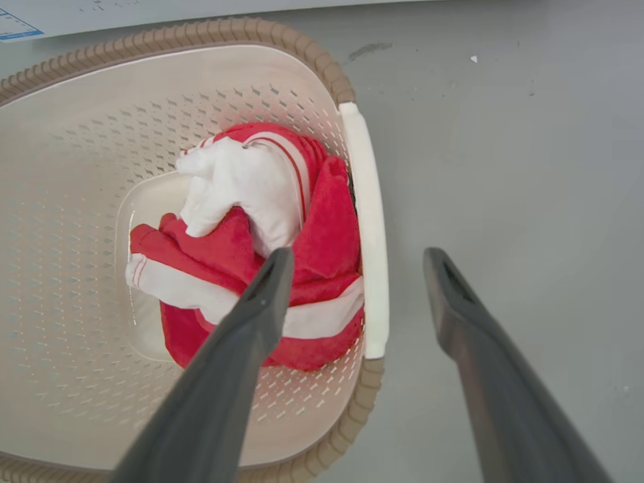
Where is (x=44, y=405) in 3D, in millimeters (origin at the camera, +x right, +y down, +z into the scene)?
(-206, 122, 256)

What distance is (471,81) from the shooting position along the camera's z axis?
295mm

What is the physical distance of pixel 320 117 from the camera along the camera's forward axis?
0.222m

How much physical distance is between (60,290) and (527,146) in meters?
0.442

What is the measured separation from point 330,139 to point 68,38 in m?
0.393

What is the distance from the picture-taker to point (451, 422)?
0.918ft

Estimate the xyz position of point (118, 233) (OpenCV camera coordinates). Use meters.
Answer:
(-0.214, -0.008, 0.366)

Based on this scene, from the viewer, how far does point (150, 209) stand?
36.4 centimetres

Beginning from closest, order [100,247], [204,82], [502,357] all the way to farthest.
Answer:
[502,357], [204,82], [100,247]

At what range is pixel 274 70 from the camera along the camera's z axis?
207mm

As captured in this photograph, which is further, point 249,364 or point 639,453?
point 639,453

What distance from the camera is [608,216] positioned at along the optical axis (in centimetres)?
26.0

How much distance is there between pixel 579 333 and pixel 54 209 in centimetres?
47.4

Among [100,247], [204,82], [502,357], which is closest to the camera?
[502,357]

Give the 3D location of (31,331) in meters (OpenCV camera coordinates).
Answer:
(-0.241, 0.075, 0.288)

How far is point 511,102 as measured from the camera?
28.5cm

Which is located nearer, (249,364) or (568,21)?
(249,364)

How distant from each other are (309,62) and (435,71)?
18.1 cm

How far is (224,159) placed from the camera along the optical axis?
0.234m

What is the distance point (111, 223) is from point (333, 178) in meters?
0.260

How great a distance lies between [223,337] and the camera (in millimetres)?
82

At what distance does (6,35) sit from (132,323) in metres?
0.370
